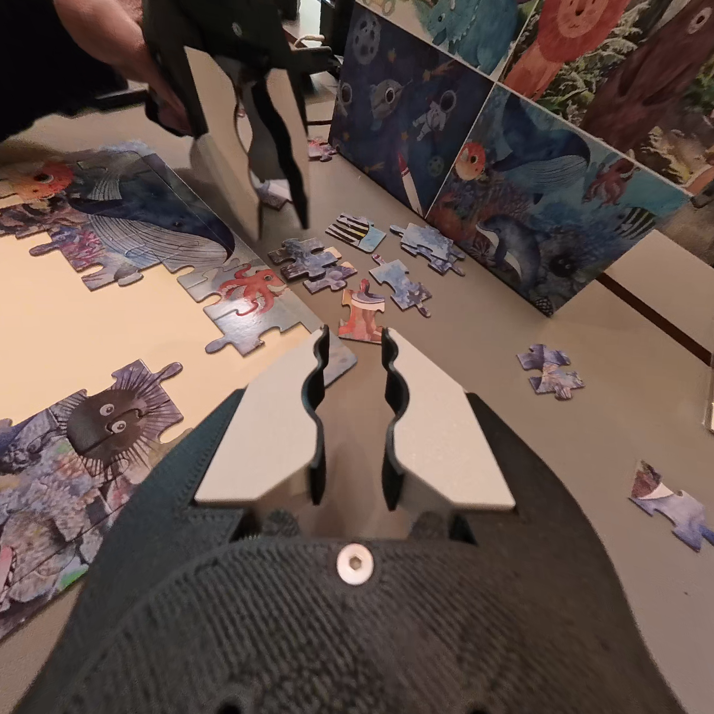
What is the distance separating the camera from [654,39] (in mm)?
167

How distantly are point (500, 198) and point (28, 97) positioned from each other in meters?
0.36

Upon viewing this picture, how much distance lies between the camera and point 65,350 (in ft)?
0.57

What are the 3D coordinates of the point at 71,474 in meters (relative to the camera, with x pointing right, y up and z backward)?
(-0.140, -0.058, -0.147)

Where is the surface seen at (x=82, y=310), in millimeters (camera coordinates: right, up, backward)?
(-174, 30, -190)

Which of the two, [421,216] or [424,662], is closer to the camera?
[424,662]

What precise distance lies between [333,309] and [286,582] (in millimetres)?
196

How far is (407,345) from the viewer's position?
11.7 cm

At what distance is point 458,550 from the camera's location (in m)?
0.05

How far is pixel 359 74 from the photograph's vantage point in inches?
11.05

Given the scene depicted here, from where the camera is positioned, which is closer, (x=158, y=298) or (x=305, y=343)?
(x=305, y=343)

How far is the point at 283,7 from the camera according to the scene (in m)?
0.49

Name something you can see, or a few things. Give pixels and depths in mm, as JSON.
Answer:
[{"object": "puzzle tray", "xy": [77, 328], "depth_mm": 183}, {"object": "red octopus", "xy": [253, 288], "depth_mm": 222}, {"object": "whale", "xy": [154, 228], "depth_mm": 234}, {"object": "puzzle box", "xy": [521, 154], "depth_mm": 229}, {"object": "black spiky creature", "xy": [112, 421], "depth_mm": 161}]

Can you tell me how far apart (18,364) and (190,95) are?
7.03 inches

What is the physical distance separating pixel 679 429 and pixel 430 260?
9.29 inches

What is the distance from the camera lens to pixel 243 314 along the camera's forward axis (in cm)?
20.9

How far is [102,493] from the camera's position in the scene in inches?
5.73

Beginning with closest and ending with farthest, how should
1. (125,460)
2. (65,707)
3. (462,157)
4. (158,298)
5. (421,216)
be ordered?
(65,707), (125,460), (158,298), (462,157), (421,216)
